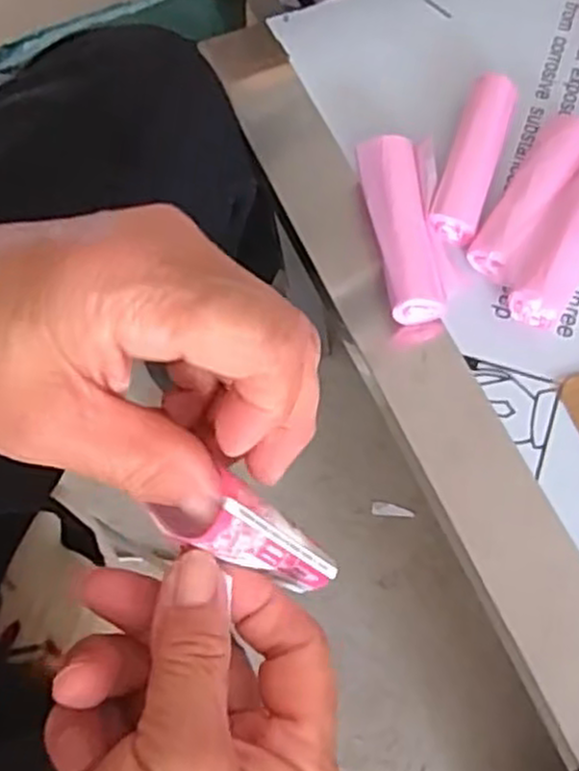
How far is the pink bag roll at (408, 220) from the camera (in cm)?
44.4
